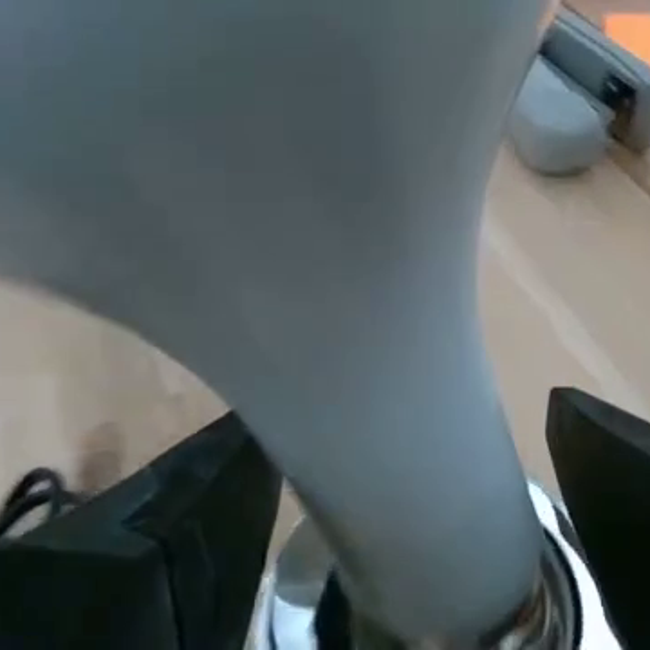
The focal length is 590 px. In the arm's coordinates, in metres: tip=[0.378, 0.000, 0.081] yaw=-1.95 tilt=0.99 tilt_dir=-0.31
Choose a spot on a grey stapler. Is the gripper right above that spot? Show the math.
Grey stapler: at (596, 98)
Spot straight below the gripper: (433, 548)
Gap right in the image ≈ 0.080 m
Gap up in the image ≈ 0.175 m
Image right, in the arm's axes = (cos(yaw), sin(yaw)) = (cos(-1.95), sin(-1.95)) = (-0.370, -0.929)
Image up, in the arm's axes = (-sin(yaw), cos(yaw)) = (0.929, -0.370)
Move = gap right · image right + gap up · image up = 0.080 · (-0.370, -0.929) + 0.175 · (0.929, -0.370) = (0.133, -0.139) m
Target = tip + move = (0.378, 0.000) + (0.133, -0.139) = (0.511, -0.139) m
Distance to move = √(0.133² + (-0.139)²) = 0.192 m
Lined up (within 0.02 m)? 0.192 ≥ 0.02, so no
